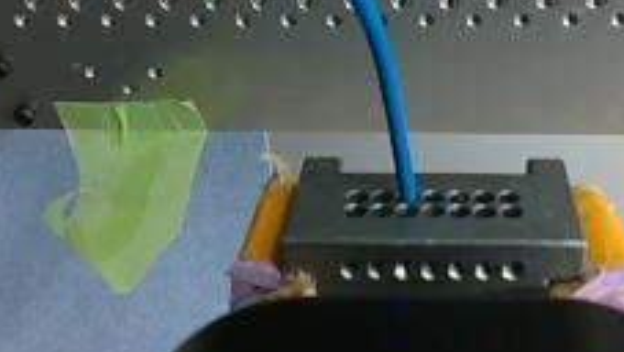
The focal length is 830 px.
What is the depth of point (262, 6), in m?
0.354
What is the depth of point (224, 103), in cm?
39.3
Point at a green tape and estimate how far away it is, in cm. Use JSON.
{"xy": [138, 138], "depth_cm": 41.3}
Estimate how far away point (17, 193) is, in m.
0.506
